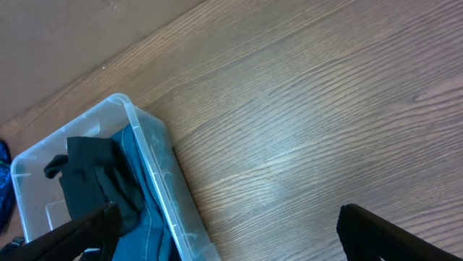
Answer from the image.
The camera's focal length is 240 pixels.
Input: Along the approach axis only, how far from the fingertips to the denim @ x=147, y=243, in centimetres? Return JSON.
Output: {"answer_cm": 21.5}
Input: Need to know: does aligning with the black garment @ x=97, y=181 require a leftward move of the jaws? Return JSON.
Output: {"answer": true}
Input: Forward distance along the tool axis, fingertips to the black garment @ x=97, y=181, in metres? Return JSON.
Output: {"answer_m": 0.253}
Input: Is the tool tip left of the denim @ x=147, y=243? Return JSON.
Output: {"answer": false}
